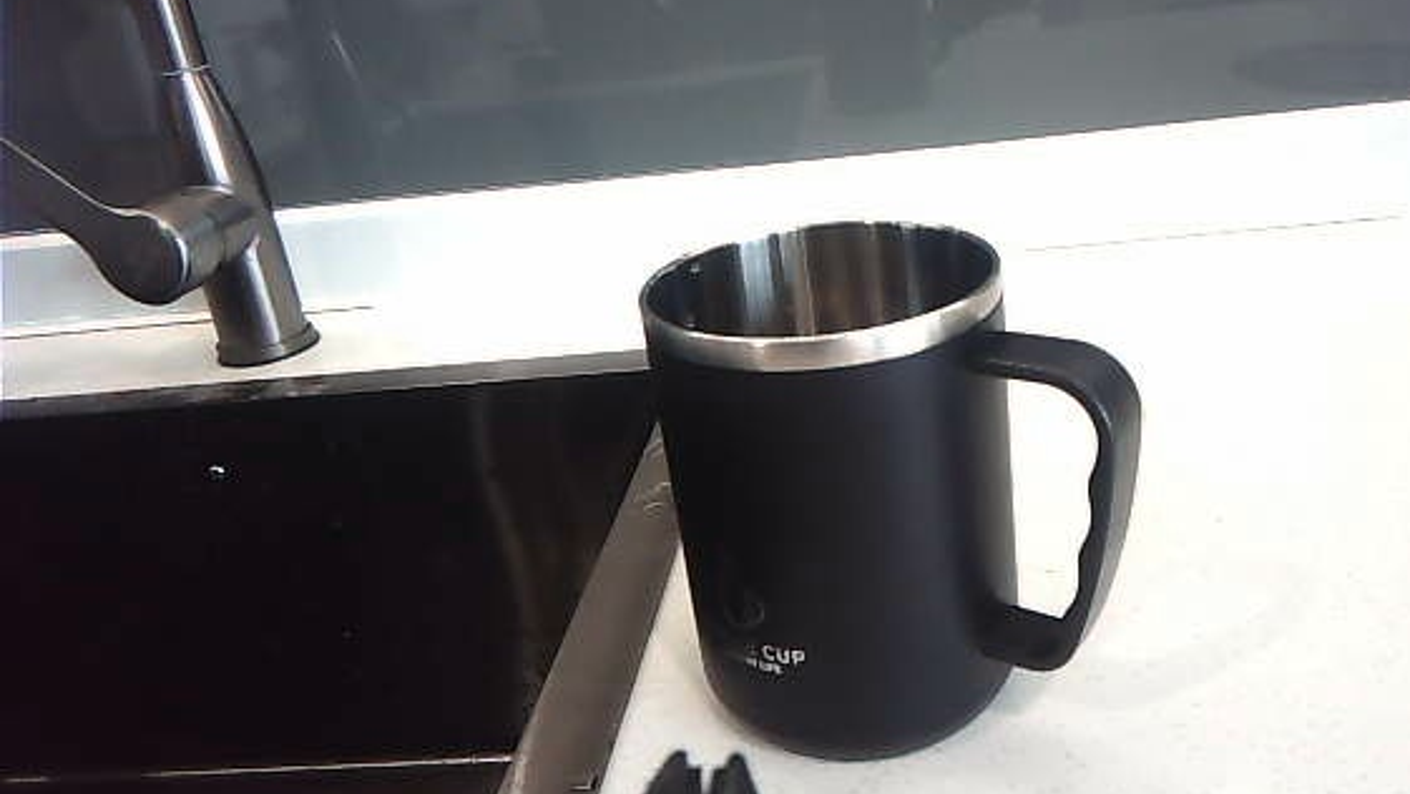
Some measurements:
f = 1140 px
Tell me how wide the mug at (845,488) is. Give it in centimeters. 10.5 cm
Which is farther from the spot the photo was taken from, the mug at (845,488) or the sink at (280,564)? The sink, by depth.
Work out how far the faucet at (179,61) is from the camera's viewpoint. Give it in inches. The depth is 21.1 in.
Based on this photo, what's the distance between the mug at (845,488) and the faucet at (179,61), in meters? Around 0.456 m.
